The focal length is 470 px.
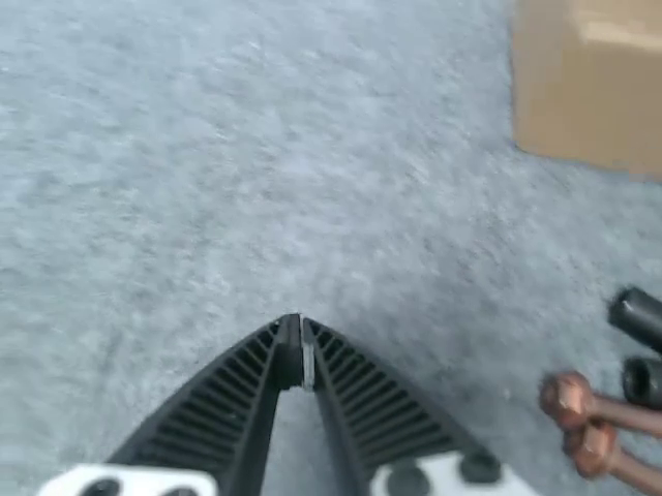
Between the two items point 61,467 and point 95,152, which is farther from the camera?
point 95,152

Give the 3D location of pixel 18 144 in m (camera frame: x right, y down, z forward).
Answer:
(-0.146, -0.049, 0.219)

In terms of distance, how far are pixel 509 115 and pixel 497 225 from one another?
0.07 meters

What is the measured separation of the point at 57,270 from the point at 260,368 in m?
0.12

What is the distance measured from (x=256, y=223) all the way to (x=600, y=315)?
0.15 meters

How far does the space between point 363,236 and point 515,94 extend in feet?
0.42

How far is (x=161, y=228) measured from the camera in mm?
201

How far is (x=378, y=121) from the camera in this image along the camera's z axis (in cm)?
24.4

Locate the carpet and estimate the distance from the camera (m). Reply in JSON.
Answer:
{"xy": [207, 156], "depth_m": 0.223}

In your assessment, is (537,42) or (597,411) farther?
(537,42)

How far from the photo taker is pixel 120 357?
0.569 feet

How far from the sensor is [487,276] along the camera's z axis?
0.664 feet

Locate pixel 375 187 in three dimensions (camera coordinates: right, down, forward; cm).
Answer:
(2.2, -2.9, 22.2)

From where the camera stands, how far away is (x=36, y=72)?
9.57 inches

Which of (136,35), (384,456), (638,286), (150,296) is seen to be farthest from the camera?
(136,35)

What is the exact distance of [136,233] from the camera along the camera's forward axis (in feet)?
0.65

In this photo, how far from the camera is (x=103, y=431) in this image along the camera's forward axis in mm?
160

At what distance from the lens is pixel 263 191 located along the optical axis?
0.21 meters
